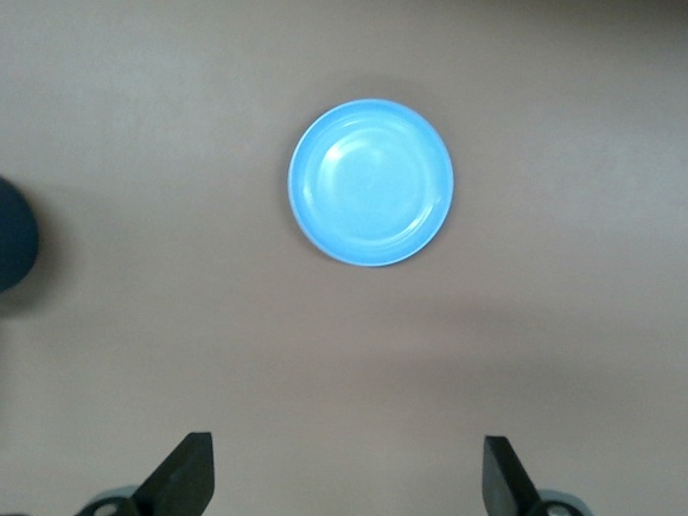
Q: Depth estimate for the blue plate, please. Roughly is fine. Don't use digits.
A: Fifty-seven centimetres
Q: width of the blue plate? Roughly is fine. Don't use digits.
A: Twenty centimetres
